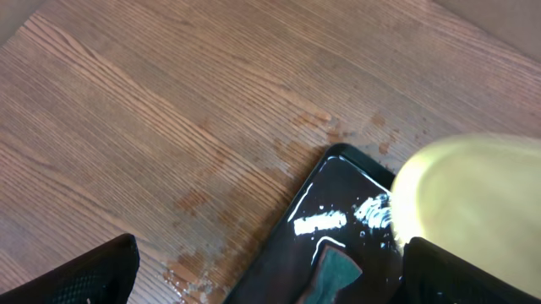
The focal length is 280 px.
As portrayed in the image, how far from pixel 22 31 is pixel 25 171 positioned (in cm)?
21.7

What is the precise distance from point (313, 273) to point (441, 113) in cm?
29.0

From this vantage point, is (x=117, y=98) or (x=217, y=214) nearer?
(x=217, y=214)

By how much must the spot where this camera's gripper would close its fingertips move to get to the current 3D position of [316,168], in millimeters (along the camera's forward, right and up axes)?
(270, 61, 13)

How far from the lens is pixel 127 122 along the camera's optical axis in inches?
15.28

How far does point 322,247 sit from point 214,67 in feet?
0.968

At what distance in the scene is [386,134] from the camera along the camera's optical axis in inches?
15.28

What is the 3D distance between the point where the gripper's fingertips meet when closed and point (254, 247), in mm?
279

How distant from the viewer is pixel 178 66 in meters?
0.405

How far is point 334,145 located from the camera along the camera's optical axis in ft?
1.195

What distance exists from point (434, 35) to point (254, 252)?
41.7cm

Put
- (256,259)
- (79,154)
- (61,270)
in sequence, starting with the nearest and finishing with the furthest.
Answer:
(61,270), (256,259), (79,154)

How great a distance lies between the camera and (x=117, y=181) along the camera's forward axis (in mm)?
373

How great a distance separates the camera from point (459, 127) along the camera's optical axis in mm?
391

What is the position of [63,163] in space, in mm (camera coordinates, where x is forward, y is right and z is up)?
(377, -288, -15)

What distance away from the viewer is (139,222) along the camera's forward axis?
363mm

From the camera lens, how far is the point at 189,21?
0.419m

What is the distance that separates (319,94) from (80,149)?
0.347 metres

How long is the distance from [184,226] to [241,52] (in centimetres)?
26.1

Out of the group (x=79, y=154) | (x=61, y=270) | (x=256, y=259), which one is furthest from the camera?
(x=79, y=154)

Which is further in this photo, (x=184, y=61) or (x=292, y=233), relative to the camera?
(x=184, y=61)

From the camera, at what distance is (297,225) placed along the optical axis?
361mm

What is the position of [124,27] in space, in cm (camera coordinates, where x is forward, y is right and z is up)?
(41.6, -22.5, 19.2)

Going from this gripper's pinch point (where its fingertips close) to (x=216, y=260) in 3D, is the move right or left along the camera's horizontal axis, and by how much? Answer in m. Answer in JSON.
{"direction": "left", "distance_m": 0.070}

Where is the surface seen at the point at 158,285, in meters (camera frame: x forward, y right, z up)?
(0.349, -0.145, -0.171)

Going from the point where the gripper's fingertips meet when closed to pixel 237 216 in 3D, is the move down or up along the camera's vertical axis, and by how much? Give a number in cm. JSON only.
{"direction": "down", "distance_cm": 5.1}

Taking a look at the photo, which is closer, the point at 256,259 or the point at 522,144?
the point at 256,259
